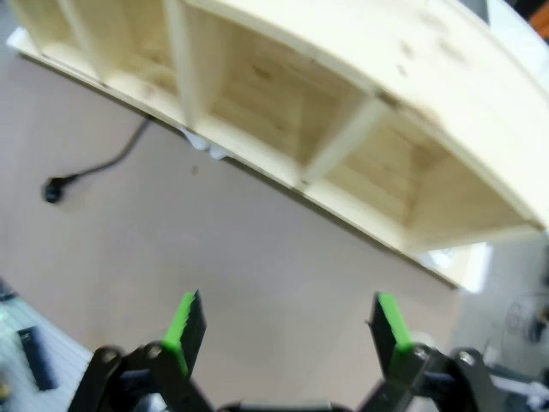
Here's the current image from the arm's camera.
<question>How far from the camera would you say pixel (121, 184) is?</question>
<answer>18.8 inches.</answer>
<question>How far from the camera would you say pixel (209, 348) is?</question>
<answer>17.9 inches.</answer>
<question>How far from the camera would you say pixel (213, 148) is?</question>
<answer>19.8 inches.</answer>
<question>How far from the camera would you say pixel (263, 281) is?</question>
<answer>19.4 inches.</answer>
